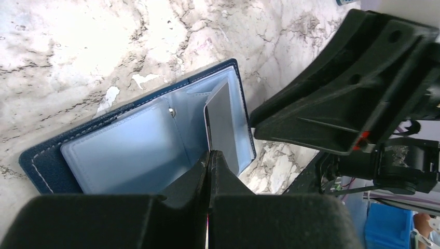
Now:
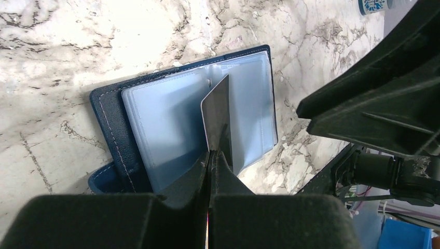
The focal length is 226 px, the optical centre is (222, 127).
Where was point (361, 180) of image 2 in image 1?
[346, 172]
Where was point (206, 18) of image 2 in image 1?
[168, 22]
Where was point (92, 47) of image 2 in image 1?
[25, 69]
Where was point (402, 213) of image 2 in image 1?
[385, 197]
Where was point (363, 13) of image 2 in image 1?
[340, 3]
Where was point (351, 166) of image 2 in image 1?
[335, 159]
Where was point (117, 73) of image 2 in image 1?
[62, 96]
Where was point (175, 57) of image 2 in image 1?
[133, 70]
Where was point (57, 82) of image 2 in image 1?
out of view
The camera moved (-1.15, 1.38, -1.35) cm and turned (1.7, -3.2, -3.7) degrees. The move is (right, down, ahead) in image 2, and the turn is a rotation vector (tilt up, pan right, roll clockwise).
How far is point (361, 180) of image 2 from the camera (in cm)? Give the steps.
In image 1: (346, 172)
Lens distortion: small
Without the rotation = (346, 172) rotated by (-1.7, 3.2, 3.7) degrees = (360, 189)
Parallax in y = 189 - 180 = 9 px, too small to triangulate
Depth ~ 41.8 cm
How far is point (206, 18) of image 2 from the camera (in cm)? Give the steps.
In image 1: (168, 22)
Lens distortion: small
Without the rotation = (168, 22) rotated by (-1.7, 3.2, 3.7) degrees = (188, 28)
Parallax in x = 188 - 206 = -18 px
Pixels from centre = 188 - 222 = -34 px
Depth = (focal length * move right - pixels from centre * move ahead) / parallax = (226 * (-1.15) - (-34) * (-1.35)) / (-18) = (-259.9 - 45.9) / (-18) = -305.8 / (-18) = 17.0 cm
